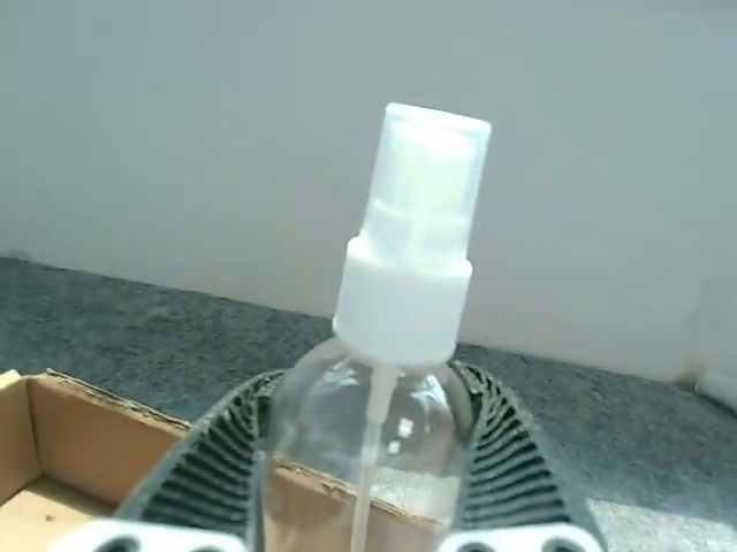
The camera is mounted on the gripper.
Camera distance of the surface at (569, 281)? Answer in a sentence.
The picture puts the surface at (569, 281) at a depth of 30.2 cm.
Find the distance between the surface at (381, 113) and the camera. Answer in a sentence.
The surface at (381, 113) sits 26.8 cm from the camera.
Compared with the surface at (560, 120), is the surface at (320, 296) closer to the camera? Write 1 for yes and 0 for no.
0
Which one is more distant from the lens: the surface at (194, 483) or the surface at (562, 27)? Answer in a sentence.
From the camera's viewpoint, the farther of the surface at (194, 483) and the surface at (562, 27) is the surface at (562, 27).
